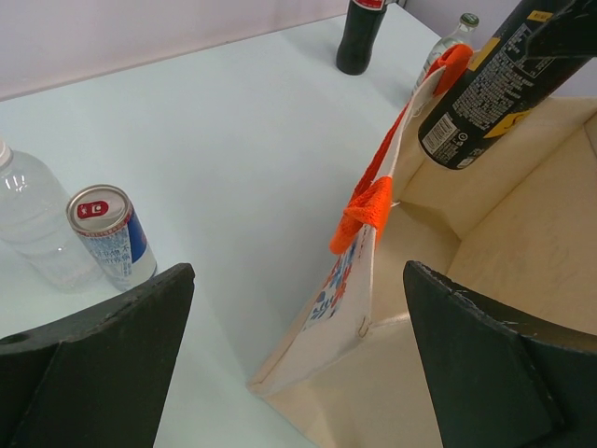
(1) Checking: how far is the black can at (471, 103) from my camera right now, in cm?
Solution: About 27.1 centimetres from the camera.
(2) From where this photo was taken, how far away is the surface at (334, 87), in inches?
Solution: Somewhere near 26.0 inches.
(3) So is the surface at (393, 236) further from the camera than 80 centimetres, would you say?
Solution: No
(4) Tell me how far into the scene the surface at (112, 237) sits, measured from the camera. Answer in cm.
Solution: Roughly 31.6 centimetres.
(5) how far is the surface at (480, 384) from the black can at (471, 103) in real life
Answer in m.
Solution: Close to 0.241 metres.
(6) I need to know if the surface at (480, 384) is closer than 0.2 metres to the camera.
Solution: Yes
